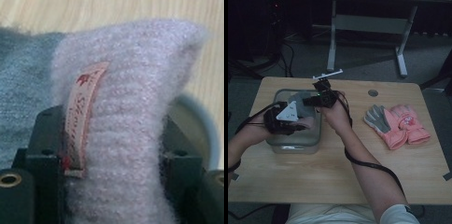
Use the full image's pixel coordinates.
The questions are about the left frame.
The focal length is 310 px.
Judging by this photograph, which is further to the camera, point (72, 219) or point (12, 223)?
point (72, 219)

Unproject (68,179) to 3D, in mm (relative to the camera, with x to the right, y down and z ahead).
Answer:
(-12, 19, 84)

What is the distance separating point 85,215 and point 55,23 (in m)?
0.294

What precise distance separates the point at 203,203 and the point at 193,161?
11mm

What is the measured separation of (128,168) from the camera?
7.6 centimetres

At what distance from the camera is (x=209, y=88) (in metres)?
0.268

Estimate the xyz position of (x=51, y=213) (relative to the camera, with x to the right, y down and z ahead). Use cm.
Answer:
(-1.5, 2.6, 7.5)

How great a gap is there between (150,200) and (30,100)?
0.212 feet

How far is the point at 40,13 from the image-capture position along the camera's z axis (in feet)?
1.155

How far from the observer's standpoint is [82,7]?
0.339 m

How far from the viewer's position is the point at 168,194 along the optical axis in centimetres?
7.8

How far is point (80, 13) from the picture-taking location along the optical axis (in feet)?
1.103

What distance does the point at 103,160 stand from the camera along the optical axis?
0.261ft

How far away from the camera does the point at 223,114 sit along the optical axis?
10.07 inches

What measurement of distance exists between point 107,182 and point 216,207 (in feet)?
0.084
